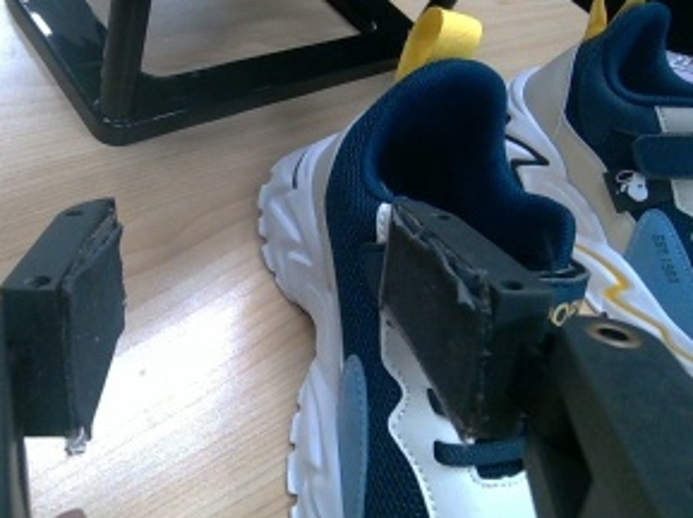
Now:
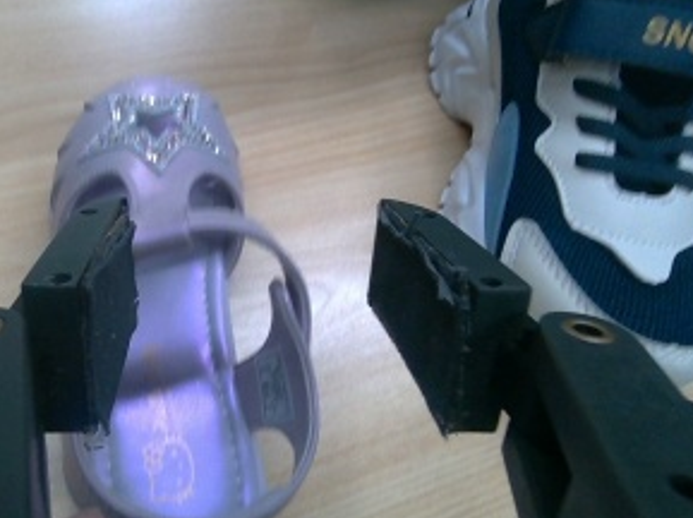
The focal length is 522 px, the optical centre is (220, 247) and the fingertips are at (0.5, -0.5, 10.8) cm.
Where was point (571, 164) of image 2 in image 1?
[430, 456]
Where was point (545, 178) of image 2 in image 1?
[404, 469]
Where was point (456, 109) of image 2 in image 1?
[295, 297]
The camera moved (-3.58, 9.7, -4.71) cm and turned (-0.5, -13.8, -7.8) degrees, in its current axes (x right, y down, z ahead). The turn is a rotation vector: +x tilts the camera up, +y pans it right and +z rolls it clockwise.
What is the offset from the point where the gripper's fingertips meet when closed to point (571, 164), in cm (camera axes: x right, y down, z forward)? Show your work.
Same point in image 1: (430, 456)
Lens distortion: small
Corrected for the turn = (430, 456) rotated by (0.5, 13.8, 7.8) degrees = (557, 517)
Parallax in y = 517 - 164 = 353 px
Pixels from centre = 517 - 247 = 270 px
Depth = (focal length * move down - pixels from centre * move ahead) / parallax = (522 * 9.7 - 270 * (-4.71)) / 353 = (5063.4 - (-1271.7)) / 353 = 6335.1 / 353 = 17.9 cm
Right of the camera ~ 12.2 cm
Down from the camera ~ -2.9 cm
Offset = (right, down, depth) - fingertips = (12.2, -2.9, 17.9) - (0.5, -0.5, 10.8) = (11.7, -2.4, 7.1) cm
Between the fingers? no
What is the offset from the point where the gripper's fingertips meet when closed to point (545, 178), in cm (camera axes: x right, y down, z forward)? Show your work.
Same point in image 1: (404, 469)
Lens distortion: small
Corrected for the turn = (404, 469) rotated by (0.5, 13.8, 7.8) degrees = (523, 524)
Parallax in y = 524 - 178 = 346 px
Pixels from centre = 524 - 247 = 277 px
Depth = (focal length * move down - pixels from centre * move ahead) / parallax = (522 * 9.7 - 277 * (-4.71)) / 346 = (5063.4 - (-1304.67)) / 346 = 6368.07 / 346 = 18.4 cm
Right of the camera = (x - centre x) * depth / focal length = (545 - 220) * 18.4 / 522 = 11.5 cm
Down from the camera = (y - centre y) * depth / focal length = (178 - 247) * 18.4 / 522 = -2.4 cm
Offset = (right, down, depth) - fingertips = (11.5, -2.4, 18.4) - (0.5, -0.5, 10.8) = (11.0, -1.9, 7.6) cm
Between the fingers? no
